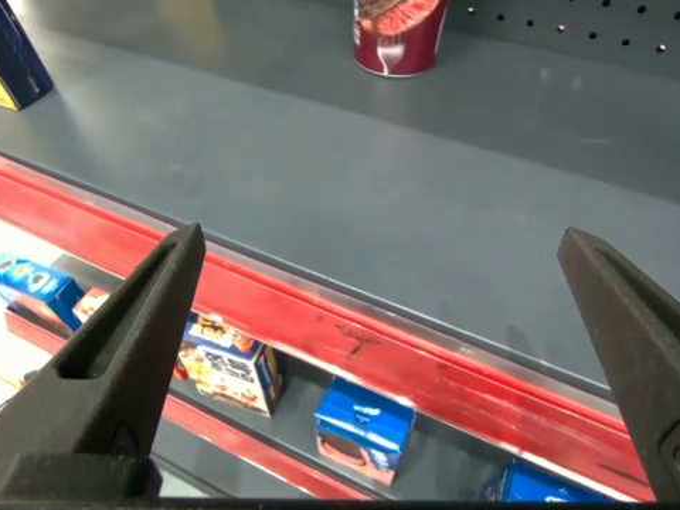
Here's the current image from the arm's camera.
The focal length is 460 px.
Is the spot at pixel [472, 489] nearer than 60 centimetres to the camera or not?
Yes

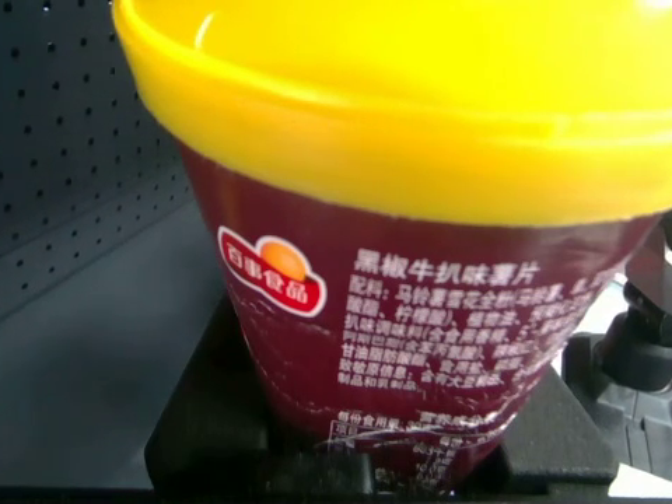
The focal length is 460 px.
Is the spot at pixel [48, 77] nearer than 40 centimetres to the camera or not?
Yes

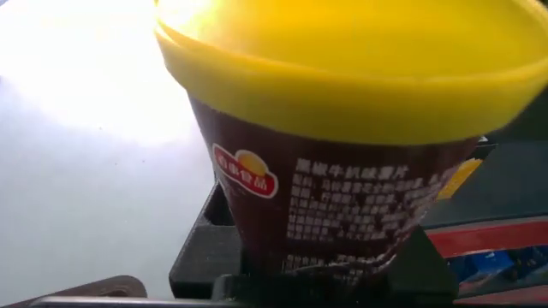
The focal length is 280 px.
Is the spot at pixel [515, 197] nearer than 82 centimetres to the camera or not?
Yes

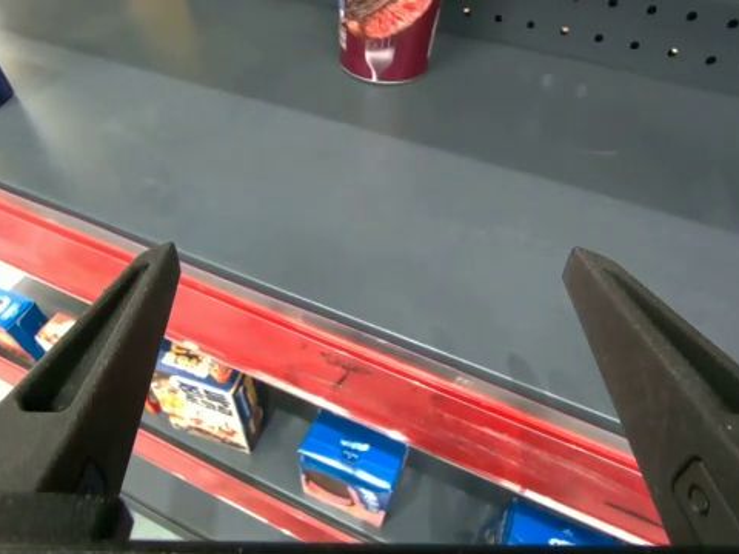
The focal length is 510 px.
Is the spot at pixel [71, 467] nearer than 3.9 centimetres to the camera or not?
No

